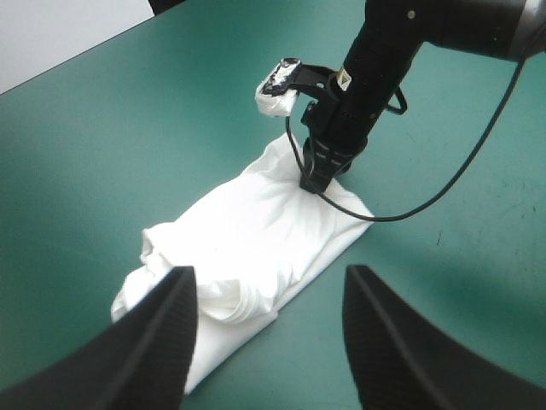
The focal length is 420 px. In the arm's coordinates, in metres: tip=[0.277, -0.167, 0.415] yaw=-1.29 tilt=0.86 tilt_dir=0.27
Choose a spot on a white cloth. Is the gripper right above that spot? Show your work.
White cloth: pixel (258, 237)
Spot straight below the gripper: (273, 380)
Offset right in the image ≈ -0.012 m
Offset up in the image ≈ 0.147 m
Image right, in the arm's axes = (cos(yaw), sin(yaw)) = (cos(-1.29), sin(-1.29)) = (0.277, -0.961)
Image up, in the arm's axes = (-sin(yaw), cos(yaw)) = (0.961, 0.277)
Move = offset right * image right + offset up * image up = -0.012 * (0.277, -0.961) + 0.147 * (0.961, 0.277) = (0.138, 0.052) m
Target = tip + move = (0.277, -0.167) + (0.138, 0.052) = (0.415, -0.115) m
Distance to move = sqrt(0.138^2 + 0.052^2) = 0.147 m
Lined up (within 0.02 m)? 0.147 >= 0.02, so no
